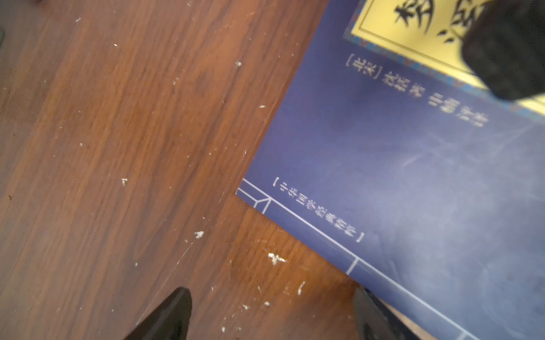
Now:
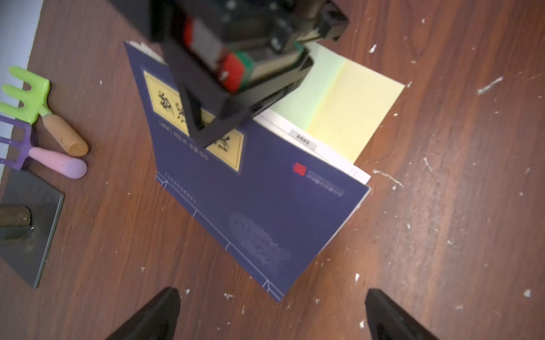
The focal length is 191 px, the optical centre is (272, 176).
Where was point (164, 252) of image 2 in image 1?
[154, 174]
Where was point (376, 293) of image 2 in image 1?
on the gripper
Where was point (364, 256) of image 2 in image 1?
out of view
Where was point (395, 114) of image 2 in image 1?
out of view
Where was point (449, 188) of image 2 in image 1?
out of view
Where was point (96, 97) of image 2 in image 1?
out of view
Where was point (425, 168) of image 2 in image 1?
out of view
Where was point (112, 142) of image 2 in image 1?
out of view
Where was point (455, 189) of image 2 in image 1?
out of view
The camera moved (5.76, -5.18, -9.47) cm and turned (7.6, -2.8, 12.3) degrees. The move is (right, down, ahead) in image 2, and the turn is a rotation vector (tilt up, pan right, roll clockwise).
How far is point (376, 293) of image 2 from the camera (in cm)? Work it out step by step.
Same point in image 1: it moves with the camera, so can't triangulate
Depth ~ 7.9 cm
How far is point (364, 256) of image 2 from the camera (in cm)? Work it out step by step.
Same point in image 1: out of view, so can't triangulate
Depth ~ 16.1 cm
